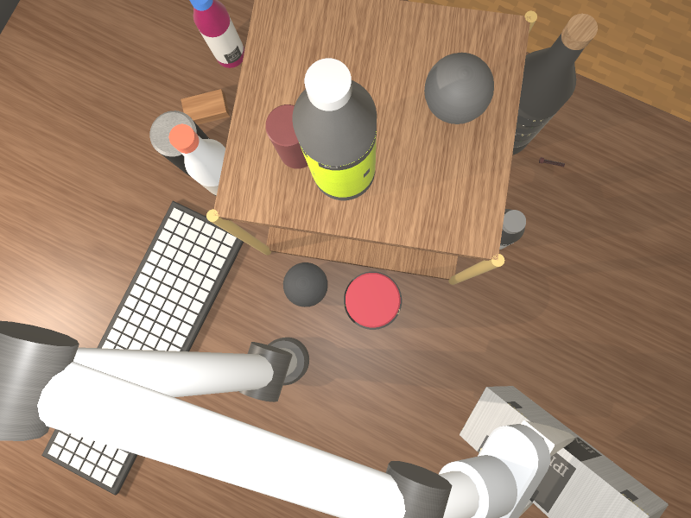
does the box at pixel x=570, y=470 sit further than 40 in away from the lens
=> No
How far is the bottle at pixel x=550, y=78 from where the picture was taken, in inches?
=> Around 23.6 in
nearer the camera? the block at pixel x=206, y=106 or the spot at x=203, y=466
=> The spot at x=203, y=466
